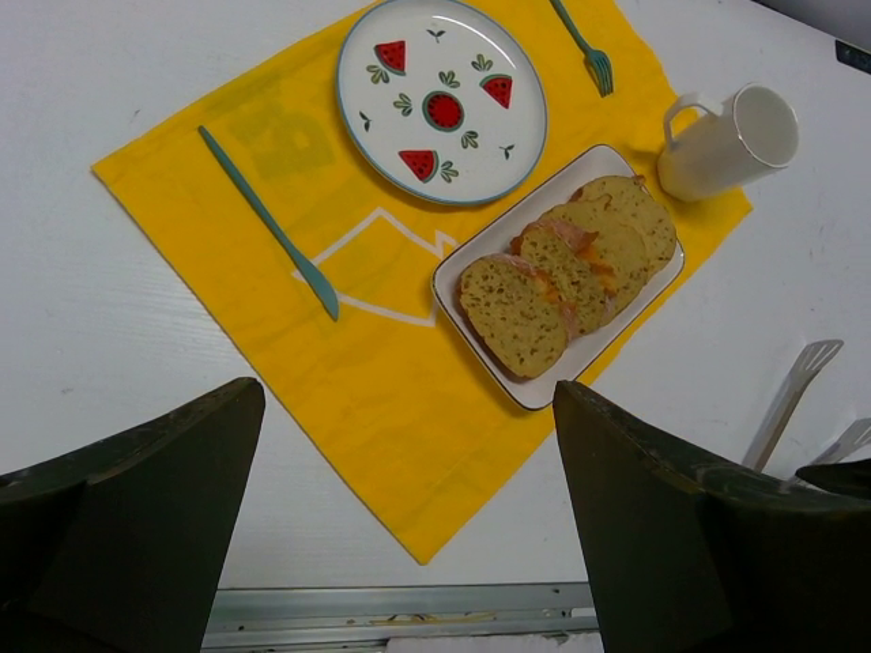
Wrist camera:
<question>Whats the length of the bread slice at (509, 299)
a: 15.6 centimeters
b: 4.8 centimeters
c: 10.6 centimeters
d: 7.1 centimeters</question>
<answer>c: 10.6 centimeters</answer>
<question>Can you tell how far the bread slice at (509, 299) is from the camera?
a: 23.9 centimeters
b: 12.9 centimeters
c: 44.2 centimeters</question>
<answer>c: 44.2 centimeters</answer>
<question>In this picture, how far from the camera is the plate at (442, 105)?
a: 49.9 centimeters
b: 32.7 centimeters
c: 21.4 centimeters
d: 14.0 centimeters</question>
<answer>a: 49.9 centimeters</answer>
